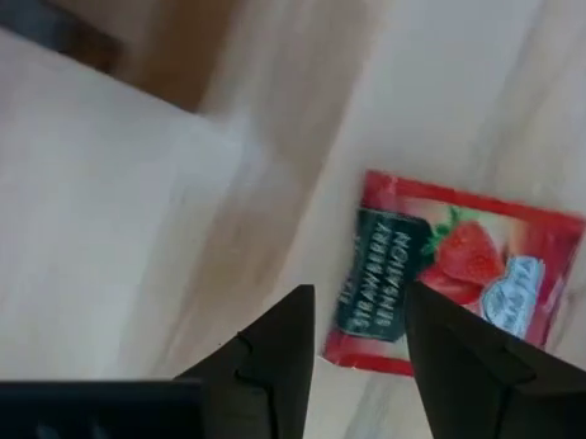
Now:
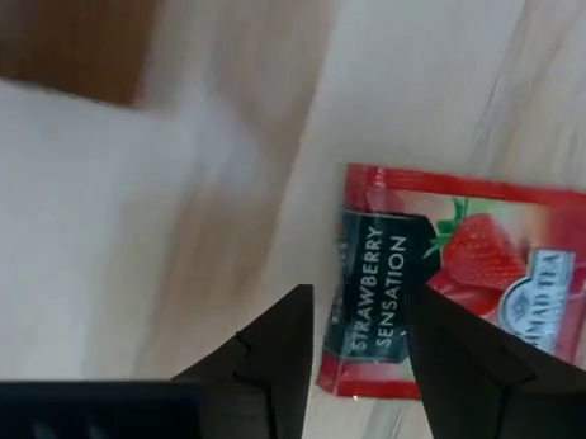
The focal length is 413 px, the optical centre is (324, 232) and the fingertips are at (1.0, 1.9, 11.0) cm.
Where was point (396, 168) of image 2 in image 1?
[406, 178]
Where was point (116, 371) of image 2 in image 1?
[148, 352]
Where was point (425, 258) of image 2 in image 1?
[423, 253]
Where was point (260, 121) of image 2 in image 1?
[291, 145]
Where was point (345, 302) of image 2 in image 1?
[353, 285]
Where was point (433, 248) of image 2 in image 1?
[429, 245]
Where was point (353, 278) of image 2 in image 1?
[362, 265]
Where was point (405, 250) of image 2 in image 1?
[407, 247]
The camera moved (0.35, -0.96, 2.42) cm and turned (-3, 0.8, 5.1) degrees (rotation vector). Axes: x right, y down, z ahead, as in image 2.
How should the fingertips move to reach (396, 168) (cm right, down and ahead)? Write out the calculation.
Same point in image 1: (406, 178)
Lens distortion: small
With the camera's turn undone = (406, 178) rotated by (3, -0.8, -5.1) degrees = (395, 149)
Shift in y = 149 - 168 = -19 px
Pixels from centre = 149 - 232 = -83 px
Depth = (focal length × move down - pixels from centre × move ahead) / shift = (413 × (-0.96) - (-83) × 2.42) / (-19) = (-396.48 - (-200.86)) / (-19) = -195.62 / (-19) = 10.3 cm
Right of the camera = (x - centre x) × depth / focal length = (396 - 324) × 10.3 / 413 = 1.8 cm
Down from the camera = (y - centre y) × depth / focal length = (168 - 232) × 10.3 / 413 = -1.6 cm
From the fingertips = (right, down, depth) - fingertips = (1.8, -1.6, 10.3) - (1.0, 1.9, 11.0) = (0.8, -3.5, -0.7) cm
Would closing now pinch that exact spot? no
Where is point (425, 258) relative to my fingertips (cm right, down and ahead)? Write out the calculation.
Same point in image 1: (423, 253)
Lens distortion: small
With the camera's turn undone = (423, 253) rotated by (3, -0.8, -5.1) degrees = (417, 223)
Shift in y = 223 - 258 = -35 px
Pixels from centre = 223 - 232 = -9 px
Depth = (focal length × move down - pixels from centre × move ahead) / shift = (413 × (-0.96) - (-9) × 2.42) / (-35) = (-396.48 - (-21.78)) / (-35) = -374.7 / (-35) = 10.7 cm
Right of the camera = (x - centre x) × depth / focal length = (425 - 324) × 10.7 / 413 = 2.6 cm
Down from the camera = (y - centre y) × depth / focal length = (258 - 232) × 10.7 / 413 = 0.7 cm
From the fingertips = (right, down, depth) - fingertips = (2.6, 0.7, 10.7) - (1.0, 1.9, 11.0) = (1.6, -1.2, -0.3) cm
Would closing now pinch that exact spot? maybe
